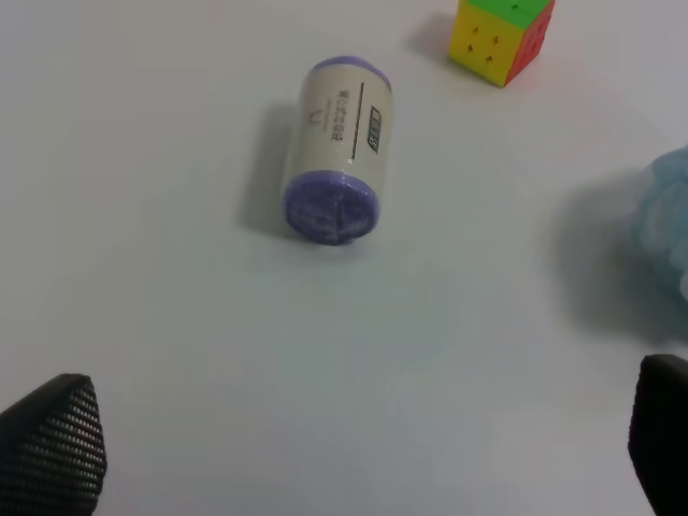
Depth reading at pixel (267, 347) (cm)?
~39.1cm.
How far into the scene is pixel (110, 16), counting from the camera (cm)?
~54.5cm.
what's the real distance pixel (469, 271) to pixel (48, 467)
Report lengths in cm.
~35.1cm.
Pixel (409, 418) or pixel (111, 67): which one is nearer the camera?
Pixel (409, 418).
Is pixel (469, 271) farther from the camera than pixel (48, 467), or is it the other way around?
Pixel (469, 271).
